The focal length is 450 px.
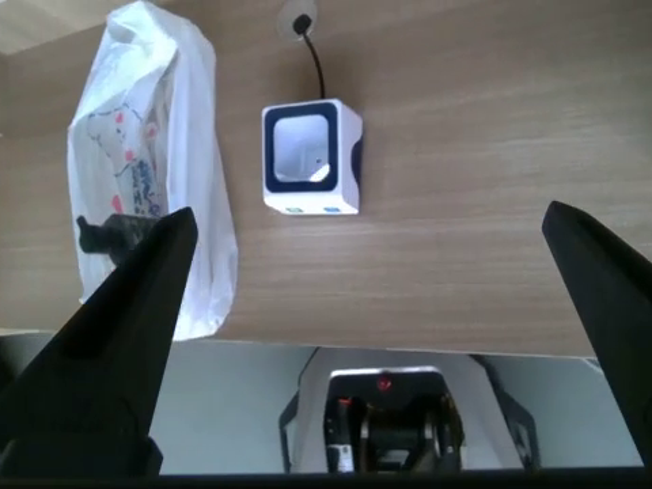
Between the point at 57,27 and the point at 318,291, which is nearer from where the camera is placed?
the point at 318,291

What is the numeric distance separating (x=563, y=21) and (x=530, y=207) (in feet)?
0.604

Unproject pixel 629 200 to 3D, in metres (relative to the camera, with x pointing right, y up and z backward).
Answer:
(0.271, 0.039, -0.389)

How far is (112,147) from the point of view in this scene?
56.0cm

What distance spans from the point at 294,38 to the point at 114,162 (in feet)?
0.900

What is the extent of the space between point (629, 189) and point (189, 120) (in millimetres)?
433

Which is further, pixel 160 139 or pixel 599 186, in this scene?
pixel 160 139

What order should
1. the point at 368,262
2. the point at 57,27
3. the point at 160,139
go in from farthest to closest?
the point at 57,27 → the point at 160,139 → the point at 368,262

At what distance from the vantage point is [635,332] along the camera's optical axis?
85mm

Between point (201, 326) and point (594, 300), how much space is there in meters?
0.472

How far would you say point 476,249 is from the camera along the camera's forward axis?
1.440 feet

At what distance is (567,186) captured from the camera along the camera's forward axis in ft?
1.345

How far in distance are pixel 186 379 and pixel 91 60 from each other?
1083 millimetres

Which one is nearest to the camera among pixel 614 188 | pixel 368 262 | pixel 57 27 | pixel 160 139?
pixel 614 188

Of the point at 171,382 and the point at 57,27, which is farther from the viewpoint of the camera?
the point at 171,382

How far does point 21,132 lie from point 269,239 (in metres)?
0.528

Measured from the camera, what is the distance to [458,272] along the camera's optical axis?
1.457 ft

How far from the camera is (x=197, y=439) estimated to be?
1.440m

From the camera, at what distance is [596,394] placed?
103.1 cm

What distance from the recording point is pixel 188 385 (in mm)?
1476

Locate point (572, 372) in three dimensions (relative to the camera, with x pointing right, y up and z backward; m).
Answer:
(0.593, -0.309, -1.052)

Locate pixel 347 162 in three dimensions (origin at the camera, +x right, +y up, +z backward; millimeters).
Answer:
(22, 84, -452)

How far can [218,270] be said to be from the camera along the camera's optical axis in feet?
1.697
